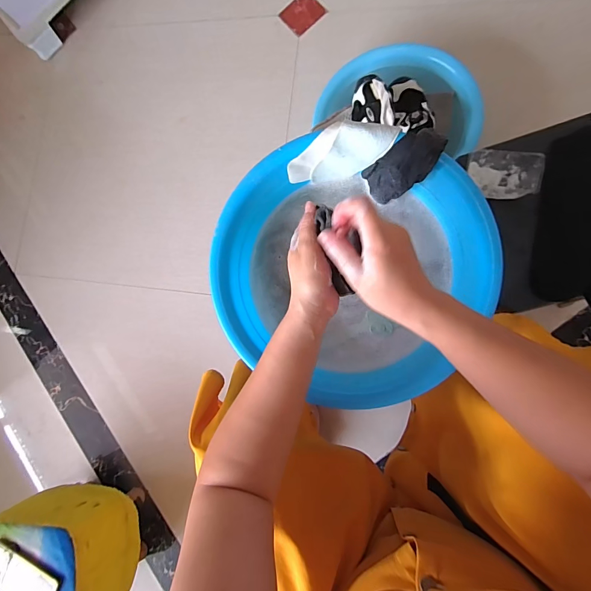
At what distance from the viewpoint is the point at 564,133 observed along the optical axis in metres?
0.530

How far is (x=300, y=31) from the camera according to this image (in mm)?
928

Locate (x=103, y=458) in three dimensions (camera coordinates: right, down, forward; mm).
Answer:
(-532, 451, 922)

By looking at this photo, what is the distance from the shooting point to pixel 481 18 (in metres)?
0.883

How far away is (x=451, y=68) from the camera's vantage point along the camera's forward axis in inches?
29.01

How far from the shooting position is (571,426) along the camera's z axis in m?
0.303

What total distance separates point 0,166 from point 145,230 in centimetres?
55.5

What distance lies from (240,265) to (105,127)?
827mm

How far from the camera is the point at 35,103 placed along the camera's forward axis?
1.052 meters

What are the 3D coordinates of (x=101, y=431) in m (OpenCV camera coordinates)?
(-0.547, 0.381, 0.939)

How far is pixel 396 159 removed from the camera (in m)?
0.469

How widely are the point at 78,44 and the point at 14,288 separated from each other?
78.0cm

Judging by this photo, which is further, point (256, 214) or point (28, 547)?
point (28, 547)

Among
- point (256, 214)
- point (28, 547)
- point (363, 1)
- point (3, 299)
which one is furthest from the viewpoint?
point (3, 299)

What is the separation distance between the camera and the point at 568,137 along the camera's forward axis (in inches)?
20.64

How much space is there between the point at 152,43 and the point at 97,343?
0.904 metres

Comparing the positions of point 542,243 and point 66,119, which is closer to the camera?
point 542,243

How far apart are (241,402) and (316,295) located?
5.56 inches

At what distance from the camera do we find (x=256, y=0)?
3.111 ft

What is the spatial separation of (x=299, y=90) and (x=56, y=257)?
83.6 centimetres

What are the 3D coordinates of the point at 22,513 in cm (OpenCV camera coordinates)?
(-57.5, 45.9, 69.1)

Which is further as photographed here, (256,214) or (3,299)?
(3,299)

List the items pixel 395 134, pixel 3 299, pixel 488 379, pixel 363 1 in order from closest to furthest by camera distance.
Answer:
pixel 488 379 → pixel 395 134 → pixel 363 1 → pixel 3 299
